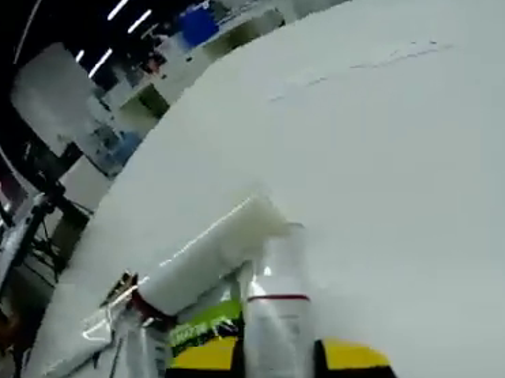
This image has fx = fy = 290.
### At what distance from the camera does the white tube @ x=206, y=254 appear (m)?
Approximately 0.196 m

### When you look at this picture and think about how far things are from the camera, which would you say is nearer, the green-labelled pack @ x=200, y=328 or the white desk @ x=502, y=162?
The white desk

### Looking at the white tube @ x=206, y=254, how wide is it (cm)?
Approximately 3.8 cm

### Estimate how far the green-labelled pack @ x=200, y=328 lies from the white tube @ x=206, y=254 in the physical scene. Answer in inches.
Approximately 2.1 in

